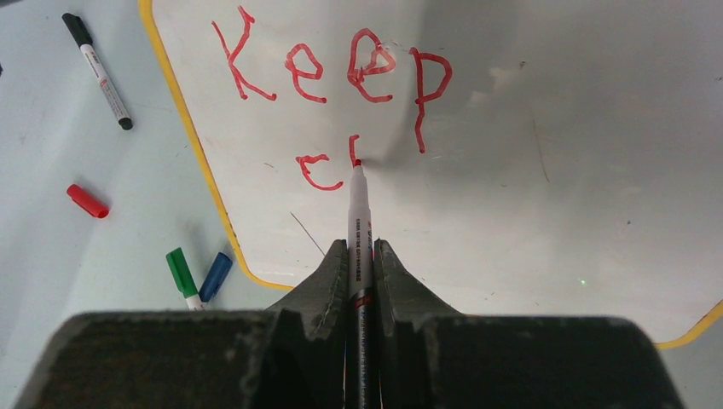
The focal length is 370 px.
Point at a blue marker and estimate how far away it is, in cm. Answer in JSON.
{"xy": [219, 270], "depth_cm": 30.5}
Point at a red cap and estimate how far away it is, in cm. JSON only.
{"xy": [99, 210], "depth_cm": 33.4}
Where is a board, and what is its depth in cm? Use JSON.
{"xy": [528, 108], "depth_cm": 15.2}
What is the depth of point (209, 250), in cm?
31.7
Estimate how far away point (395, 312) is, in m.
0.077
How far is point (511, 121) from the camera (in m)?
0.157
